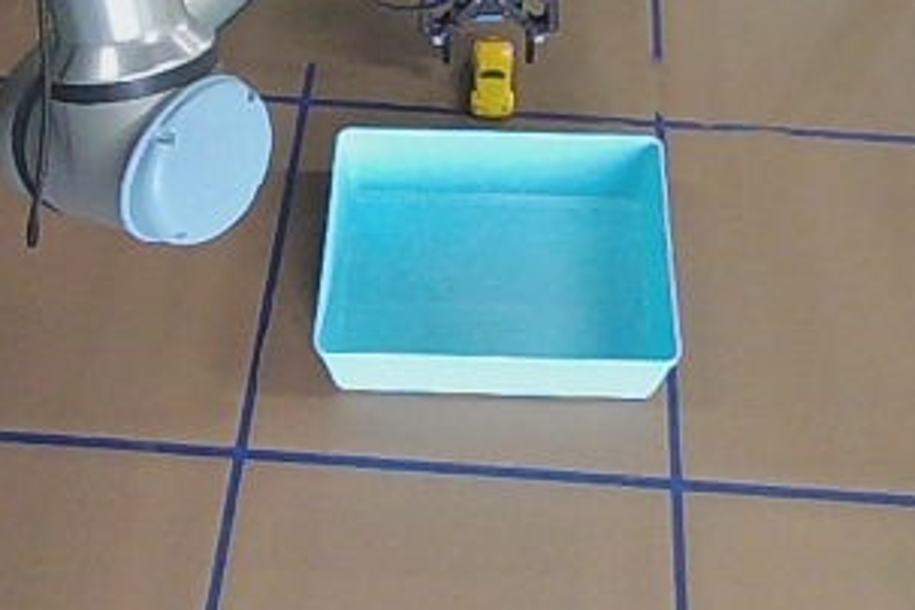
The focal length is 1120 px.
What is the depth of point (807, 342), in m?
1.087
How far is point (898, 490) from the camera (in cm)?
100.6
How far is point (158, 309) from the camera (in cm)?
110.5
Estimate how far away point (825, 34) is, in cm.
131.5
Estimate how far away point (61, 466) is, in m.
1.015
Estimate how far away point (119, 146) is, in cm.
71.4
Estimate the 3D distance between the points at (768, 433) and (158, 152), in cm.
64.0
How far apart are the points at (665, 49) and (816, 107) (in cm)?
18.1
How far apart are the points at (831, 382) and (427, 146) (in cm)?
45.2
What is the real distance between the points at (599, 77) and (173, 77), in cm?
66.3
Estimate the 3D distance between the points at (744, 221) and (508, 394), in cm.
31.6
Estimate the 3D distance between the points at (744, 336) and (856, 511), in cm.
18.5
